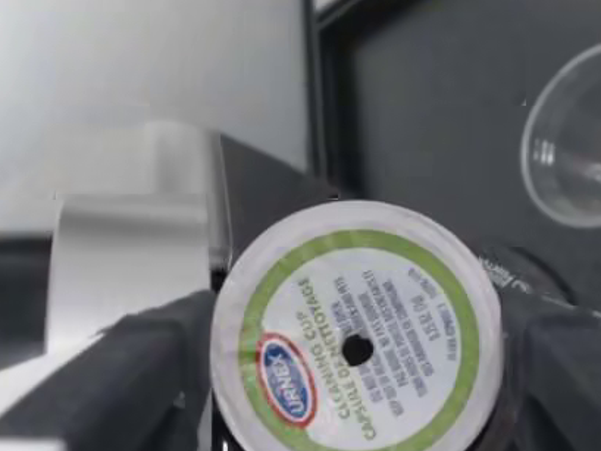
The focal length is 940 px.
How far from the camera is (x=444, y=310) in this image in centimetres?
12.8

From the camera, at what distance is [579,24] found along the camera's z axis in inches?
23.82

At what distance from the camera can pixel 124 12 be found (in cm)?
72.4

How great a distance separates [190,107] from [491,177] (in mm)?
241

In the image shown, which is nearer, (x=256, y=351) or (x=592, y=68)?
(x=256, y=351)

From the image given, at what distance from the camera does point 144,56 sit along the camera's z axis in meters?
0.721

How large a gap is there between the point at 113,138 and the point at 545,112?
0.252 m

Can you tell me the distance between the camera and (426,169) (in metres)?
0.688

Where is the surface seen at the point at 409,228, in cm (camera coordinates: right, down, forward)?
(1.5, 0.0, 13.0)

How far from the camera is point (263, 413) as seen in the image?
0.423ft

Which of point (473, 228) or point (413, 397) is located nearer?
point (413, 397)

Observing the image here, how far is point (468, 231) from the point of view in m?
0.641

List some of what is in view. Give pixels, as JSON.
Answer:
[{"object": "capsule", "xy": [359, 350]}]

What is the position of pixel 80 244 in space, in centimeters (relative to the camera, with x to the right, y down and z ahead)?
(-4.8, 0.4, 20.8)

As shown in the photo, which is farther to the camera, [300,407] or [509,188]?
[509,188]

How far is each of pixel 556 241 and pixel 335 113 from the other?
10.69 inches

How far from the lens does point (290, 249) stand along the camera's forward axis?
0.133m
